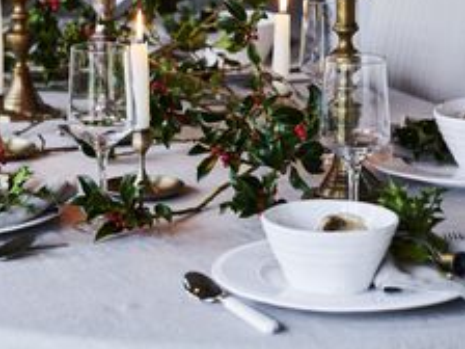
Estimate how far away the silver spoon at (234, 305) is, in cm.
176.6
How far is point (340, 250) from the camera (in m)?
1.744
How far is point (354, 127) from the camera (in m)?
1.926
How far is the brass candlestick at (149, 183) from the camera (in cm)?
214.1
